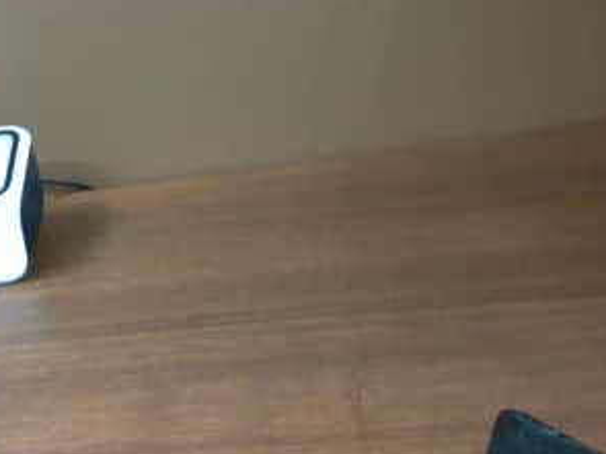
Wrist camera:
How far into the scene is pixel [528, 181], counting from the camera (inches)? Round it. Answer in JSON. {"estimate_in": 23}
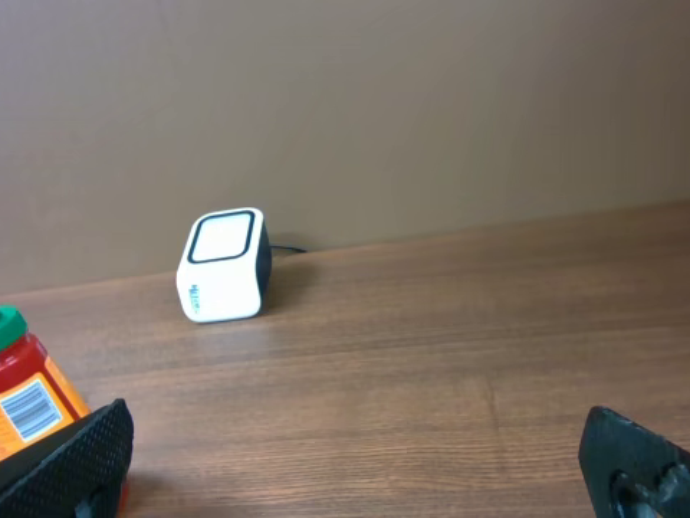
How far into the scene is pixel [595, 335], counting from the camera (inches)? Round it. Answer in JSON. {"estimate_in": 15}
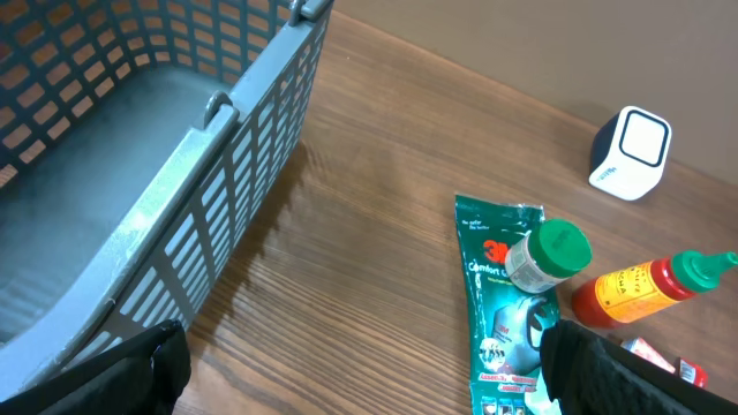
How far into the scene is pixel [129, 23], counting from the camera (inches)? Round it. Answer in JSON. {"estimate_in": 18}
